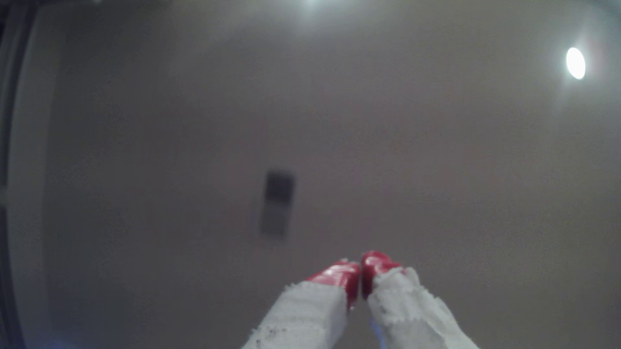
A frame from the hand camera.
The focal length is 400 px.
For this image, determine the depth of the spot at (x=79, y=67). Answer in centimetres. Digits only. 57.0
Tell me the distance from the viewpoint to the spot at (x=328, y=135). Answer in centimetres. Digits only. 59.1
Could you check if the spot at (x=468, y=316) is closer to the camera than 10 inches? no
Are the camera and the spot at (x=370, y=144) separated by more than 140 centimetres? no
